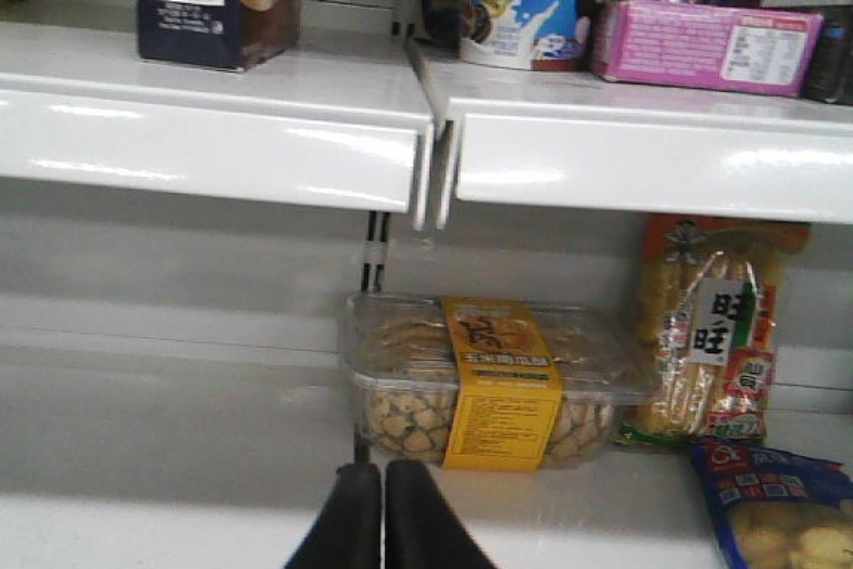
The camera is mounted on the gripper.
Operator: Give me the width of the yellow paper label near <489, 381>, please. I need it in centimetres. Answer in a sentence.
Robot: For the yellow paper label near <489, 381>, the width is 7.5 centimetres.
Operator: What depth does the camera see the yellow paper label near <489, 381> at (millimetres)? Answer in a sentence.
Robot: The camera is separated from the yellow paper label near <489, 381> by 526 millimetres.
